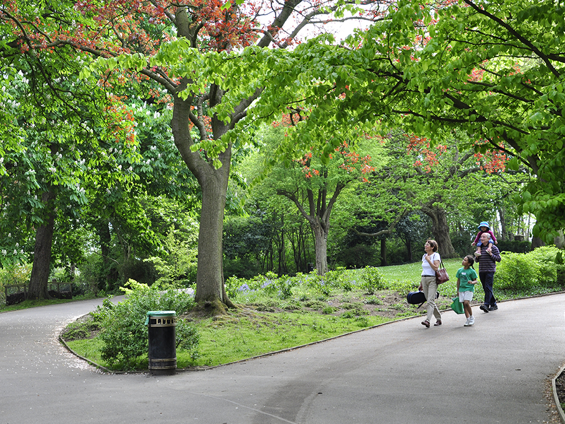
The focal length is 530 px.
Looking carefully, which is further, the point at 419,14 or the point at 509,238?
the point at 509,238

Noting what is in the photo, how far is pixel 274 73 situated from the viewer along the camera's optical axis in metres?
6.74

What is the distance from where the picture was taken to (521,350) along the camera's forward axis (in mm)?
8561

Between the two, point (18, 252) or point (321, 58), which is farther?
point (18, 252)

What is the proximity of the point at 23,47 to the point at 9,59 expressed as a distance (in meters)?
2.16

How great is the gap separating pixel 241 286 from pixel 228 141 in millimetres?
11383

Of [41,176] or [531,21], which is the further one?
[41,176]

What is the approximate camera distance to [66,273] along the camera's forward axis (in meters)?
36.5

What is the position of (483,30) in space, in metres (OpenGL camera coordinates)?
(2.57, 2.32, -6.77)

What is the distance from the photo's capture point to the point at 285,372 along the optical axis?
7904mm

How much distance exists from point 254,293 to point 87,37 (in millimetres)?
8918

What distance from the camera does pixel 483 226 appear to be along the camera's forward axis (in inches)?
491

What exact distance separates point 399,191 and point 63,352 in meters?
26.3

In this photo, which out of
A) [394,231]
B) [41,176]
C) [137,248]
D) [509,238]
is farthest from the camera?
[509,238]

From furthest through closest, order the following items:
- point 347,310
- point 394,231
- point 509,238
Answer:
point 509,238, point 394,231, point 347,310

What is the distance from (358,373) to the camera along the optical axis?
297 inches

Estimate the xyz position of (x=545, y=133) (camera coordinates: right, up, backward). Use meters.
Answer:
(2.44, 0.73, -4.93)

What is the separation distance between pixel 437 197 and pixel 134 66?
27.9m

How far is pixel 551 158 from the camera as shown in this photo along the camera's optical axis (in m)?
4.92

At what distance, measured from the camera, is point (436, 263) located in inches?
432

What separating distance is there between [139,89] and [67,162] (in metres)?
3.60

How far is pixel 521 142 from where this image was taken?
5897 mm

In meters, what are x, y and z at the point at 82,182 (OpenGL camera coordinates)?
(-7.46, 1.11, -19.48)
